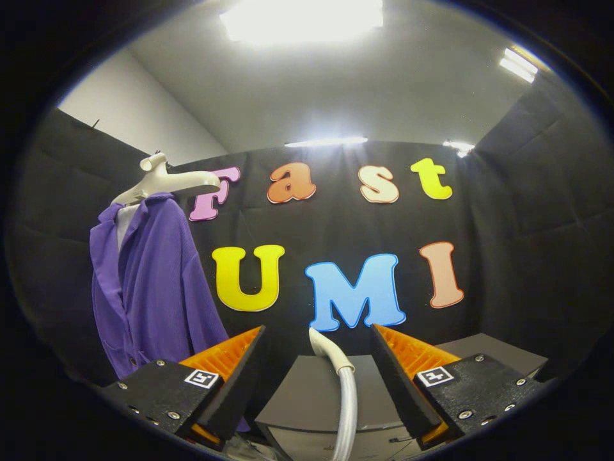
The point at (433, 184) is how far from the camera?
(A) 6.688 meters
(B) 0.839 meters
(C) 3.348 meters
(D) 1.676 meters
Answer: (B)
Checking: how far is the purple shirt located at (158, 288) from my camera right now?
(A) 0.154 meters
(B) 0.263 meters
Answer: (B)
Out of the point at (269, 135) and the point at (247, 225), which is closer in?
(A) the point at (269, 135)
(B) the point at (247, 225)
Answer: (B)
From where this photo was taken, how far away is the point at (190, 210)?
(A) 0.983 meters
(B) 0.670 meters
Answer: (A)
